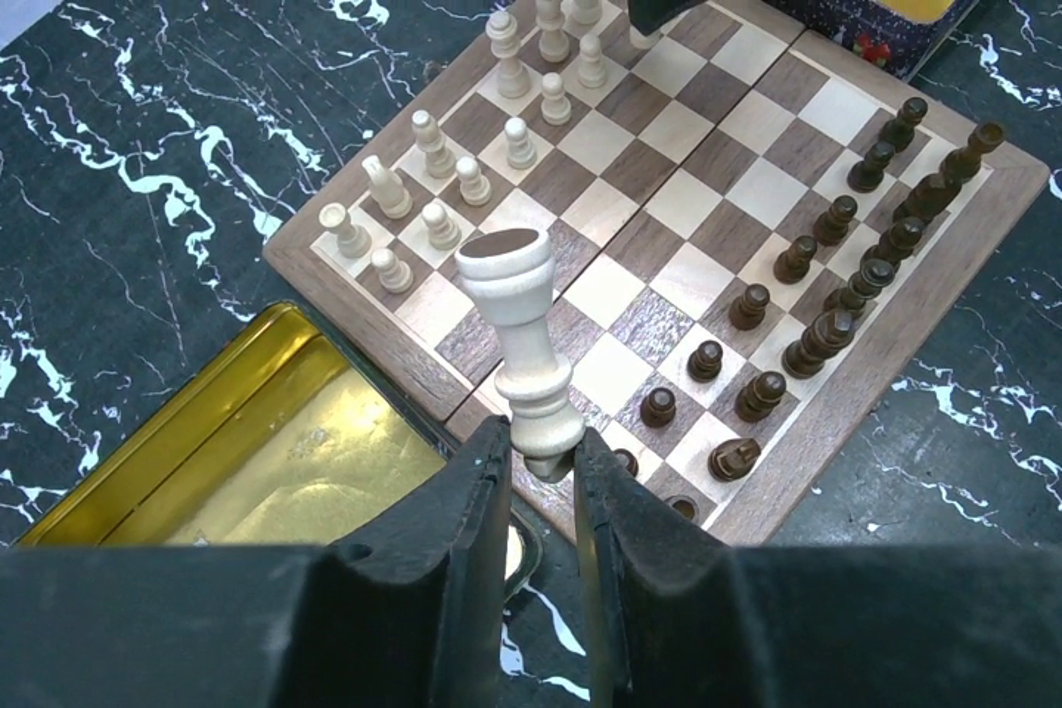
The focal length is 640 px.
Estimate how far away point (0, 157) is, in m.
0.405
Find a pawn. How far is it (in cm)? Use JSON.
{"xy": [791, 266], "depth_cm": 29.4}
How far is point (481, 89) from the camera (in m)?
0.354
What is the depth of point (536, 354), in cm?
12.5
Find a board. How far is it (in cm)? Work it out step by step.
Location: (686, 173)
Edge pixels: (450, 68), (875, 397)
Apparent size = √((875 - 450)² + (397 - 68)²) = 537 px
Real size ≈ 28.1 cm
Depth = focal length · real size / apparent size = 640 · 28.1 / 537 = 33.5 cm
